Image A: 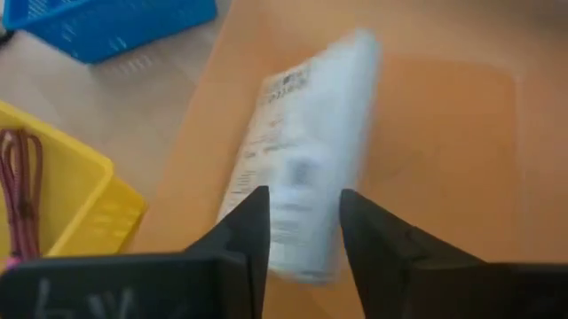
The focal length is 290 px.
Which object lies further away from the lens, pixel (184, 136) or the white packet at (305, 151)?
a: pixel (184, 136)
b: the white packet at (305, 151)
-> a
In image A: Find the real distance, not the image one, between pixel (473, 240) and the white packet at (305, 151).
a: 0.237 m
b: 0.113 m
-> b
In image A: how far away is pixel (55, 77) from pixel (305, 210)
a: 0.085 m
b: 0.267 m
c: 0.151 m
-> b
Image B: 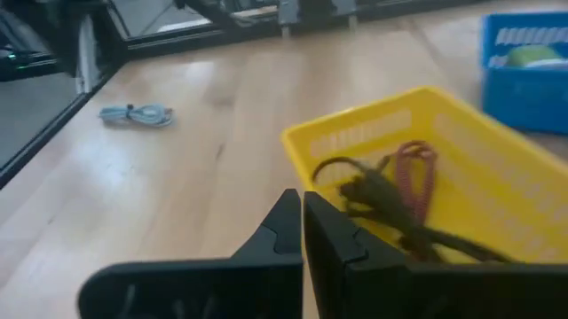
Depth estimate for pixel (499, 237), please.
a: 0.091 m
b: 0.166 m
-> b
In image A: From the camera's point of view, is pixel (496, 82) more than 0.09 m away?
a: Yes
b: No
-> a
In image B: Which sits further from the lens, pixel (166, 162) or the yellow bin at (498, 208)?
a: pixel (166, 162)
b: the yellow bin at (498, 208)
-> a
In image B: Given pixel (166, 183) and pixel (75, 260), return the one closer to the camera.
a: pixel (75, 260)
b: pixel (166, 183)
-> a
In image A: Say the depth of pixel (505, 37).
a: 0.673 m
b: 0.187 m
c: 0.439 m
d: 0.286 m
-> b
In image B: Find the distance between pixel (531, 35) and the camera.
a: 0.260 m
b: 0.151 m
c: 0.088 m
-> a
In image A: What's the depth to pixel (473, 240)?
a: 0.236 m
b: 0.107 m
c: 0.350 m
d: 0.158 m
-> d
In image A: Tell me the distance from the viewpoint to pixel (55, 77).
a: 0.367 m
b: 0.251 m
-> b
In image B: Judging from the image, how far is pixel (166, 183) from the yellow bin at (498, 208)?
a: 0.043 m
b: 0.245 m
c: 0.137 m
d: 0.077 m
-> b
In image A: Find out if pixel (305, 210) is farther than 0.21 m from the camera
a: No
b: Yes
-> a
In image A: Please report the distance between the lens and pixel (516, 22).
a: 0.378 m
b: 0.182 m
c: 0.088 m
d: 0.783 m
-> b
